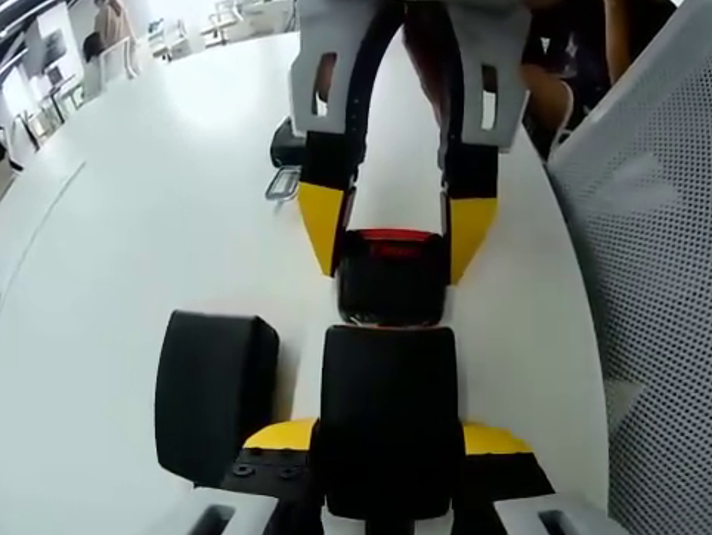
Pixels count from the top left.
As for the surface at (359, 30) and the surface at (576, 178), the farther away is the surface at (576, 178).
The surface at (408, 18) lies at roughly 11 cm from the camera.
The estimated depth of the surface at (146, 216) from the camera is 20 cm.
The scene depth at the surface at (408, 8) is 10 cm.
